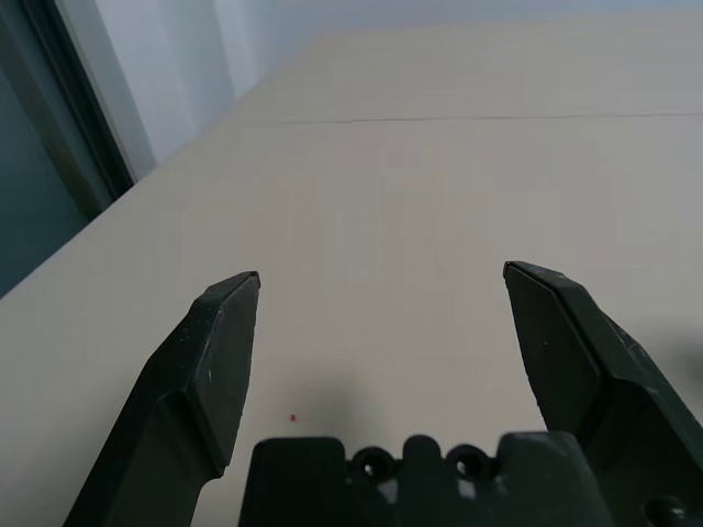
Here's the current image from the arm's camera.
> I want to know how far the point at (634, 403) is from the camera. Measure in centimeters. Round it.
The depth is 7 centimeters.
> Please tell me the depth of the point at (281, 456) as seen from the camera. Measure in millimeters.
62 millimeters, roughly.
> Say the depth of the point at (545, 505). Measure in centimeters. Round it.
The point at (545, 505) sits about 5 centimeters away.
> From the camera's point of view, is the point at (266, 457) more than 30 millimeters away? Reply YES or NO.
YES.
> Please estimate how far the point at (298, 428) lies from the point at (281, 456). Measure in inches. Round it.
Just about 5 inches.
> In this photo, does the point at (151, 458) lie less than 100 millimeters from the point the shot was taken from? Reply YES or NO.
YES.
